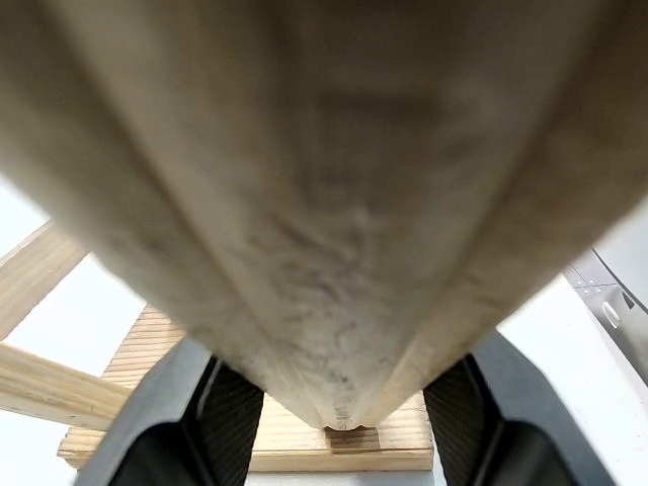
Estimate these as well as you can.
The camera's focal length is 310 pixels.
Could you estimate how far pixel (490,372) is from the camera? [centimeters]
5.9 cm.
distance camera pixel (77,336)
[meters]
0.285 m.
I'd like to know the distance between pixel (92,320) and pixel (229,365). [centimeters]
31.6 cm.
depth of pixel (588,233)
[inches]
1.5 in.
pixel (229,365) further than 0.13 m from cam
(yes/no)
No.
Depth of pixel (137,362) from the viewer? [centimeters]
16.9 cm.
